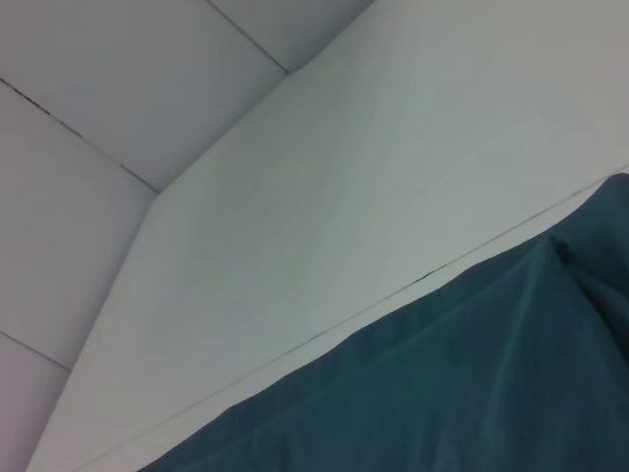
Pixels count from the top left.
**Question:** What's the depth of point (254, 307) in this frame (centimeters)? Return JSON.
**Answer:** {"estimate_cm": 66.3}

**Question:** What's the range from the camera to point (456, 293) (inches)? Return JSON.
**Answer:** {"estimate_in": 17.0}

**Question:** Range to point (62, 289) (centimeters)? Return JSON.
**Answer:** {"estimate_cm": 112.2}

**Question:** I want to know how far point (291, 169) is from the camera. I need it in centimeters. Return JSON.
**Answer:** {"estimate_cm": 81.2}

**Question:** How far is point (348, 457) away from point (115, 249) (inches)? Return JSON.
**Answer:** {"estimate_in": 34.4}

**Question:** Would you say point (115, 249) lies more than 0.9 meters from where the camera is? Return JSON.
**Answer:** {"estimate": true}

